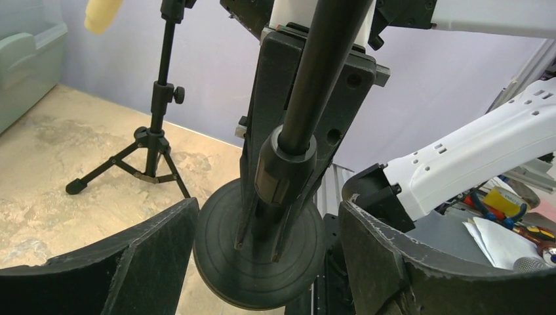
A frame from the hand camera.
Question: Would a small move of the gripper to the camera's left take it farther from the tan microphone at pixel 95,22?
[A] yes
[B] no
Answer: [B] no

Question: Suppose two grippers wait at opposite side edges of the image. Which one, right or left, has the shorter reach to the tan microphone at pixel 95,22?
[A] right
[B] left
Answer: [B] left

